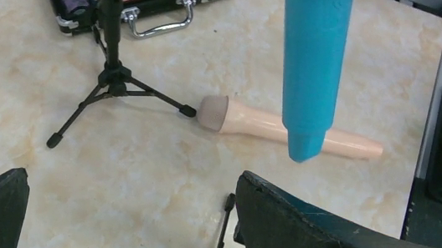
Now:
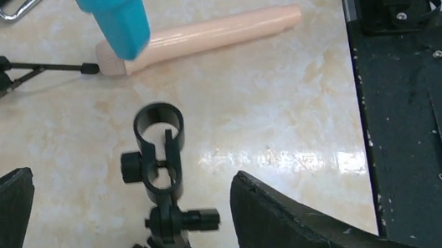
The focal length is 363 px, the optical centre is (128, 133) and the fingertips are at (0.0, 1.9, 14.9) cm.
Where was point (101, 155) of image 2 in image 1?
[168, 187]
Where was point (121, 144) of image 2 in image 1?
[188, 187]
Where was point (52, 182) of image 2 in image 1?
[119, 189]
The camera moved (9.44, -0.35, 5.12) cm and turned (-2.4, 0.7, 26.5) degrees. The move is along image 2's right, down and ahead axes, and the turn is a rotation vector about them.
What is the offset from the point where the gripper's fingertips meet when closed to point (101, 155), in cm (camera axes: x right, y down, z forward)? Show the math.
In image 1: (168, 187)
Lens distortion: small
Without the rotation = (168, 187) rotated by (2.4, -0.7, -26.5) degrees = (180, 150)
Shift in x = 180 − 101 = 79 px
Pixels from centre = 180 − 128 = 52 px
Depth = (focal length × move right − pixels from centre × move ahead) ÷ shift = (363 × 9.44 − 52 × 5.12) ÷ 79 = (3426.72 − 266.24) ÷ 79 = 3160.48 ÷ 79 = 40.0 cm
Right of the camera = (x − centre x) × depth ÷ focal length = (101 − 128) × 40.0 ÷ 363 = -3.0 cm
Down from the camera = (y − centre y) × depth ÷ focal length = (155 − 133) × 40.0 ÷ 363 = 2.4 cm
Offset = (right, down, depth) − fingertips = (-3.0, 2.4, 40.0) − (0.0, 1.9, 14.9) = (-3.0, 0.5, 25.1) cm
Between the fingers? no
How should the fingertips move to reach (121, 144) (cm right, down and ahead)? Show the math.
In image 1: (188, 187)
Lens distortion: small
Without the rotation = (188, 187) rotated by (2.4, -0.7, -26.5) degrees = (198, 141)
Shift in x = 198 − 121 = 77 px
Pixels from centre = 198 − 128 = 70 px
Depth = (focal length × move right − pixels from centre × move ahead) ÷ shift = (363 × 9.44 − 70 × 5.12) ÷ 77 = (3426.72 − 358.4) ÷ 77 = 3068.32 ÷ 77 = 39.8 cm
Right of the camera = (x − centre x) × depth ÷ focal length = (121 − 128) × 39.8 ÷ 363 = -0.8 cm
Down from the camera = (y − centre y) × depth ÷ focal length = (144 − 133) × 39.8 ÷ 363 = 1.2 cm
Offset = (right, down, depth) − fingertips = (-0.8, 1.2, 39.8) − (0.0, 1.9, 14.9) = (-0.8, -0.7, 24.9) cm
Between the fingers? no
